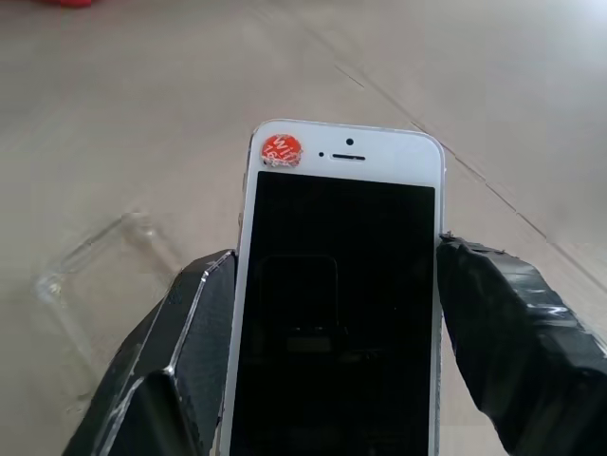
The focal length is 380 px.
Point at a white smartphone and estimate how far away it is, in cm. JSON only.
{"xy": [334, 366], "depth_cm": 9.5}
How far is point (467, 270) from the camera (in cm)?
8.3
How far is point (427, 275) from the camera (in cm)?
10.0
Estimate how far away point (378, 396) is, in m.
0.09
